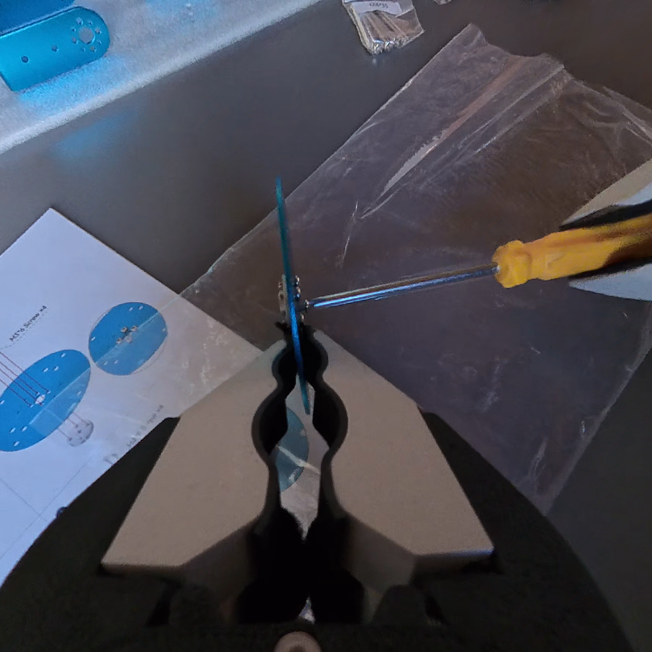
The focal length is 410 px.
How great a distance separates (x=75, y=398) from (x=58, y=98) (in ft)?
0.588

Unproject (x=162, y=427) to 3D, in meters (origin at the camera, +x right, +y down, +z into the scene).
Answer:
(-0.037, 0.024, 0.088)

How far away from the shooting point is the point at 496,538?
0.066m

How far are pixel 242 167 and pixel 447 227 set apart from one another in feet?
0.362

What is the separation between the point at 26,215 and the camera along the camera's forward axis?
0.694ft

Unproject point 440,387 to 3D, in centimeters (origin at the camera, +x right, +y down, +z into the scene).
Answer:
(4.8, 2.8, 17.3)

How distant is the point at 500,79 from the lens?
0.253 m

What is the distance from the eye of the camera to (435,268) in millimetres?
199

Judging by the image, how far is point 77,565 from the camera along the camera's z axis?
5.7 cm

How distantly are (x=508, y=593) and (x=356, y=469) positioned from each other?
3.2 centimetres

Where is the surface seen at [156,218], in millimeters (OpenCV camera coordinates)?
(-87, -52, 211)

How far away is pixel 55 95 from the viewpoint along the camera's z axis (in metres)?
0.243

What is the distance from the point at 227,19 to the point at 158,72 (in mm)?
56

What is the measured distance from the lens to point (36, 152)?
0.231 m

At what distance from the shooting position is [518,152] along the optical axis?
23.0 centimetres

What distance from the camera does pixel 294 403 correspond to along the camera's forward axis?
16.9 cm

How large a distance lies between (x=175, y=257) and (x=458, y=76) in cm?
18.9
